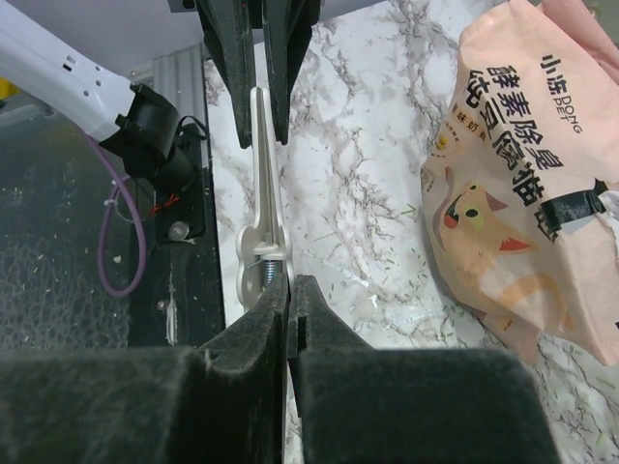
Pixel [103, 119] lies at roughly 40 cm from the camera.
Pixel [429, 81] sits 53 cm from the camera.
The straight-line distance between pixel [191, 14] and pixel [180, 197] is 34 cm.
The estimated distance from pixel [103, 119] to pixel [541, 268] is 43 cm.
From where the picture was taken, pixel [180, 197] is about 54 cm away.
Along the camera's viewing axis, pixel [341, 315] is 42 cm out.
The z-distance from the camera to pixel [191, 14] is 64 cm.
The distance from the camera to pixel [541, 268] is 28 cm.
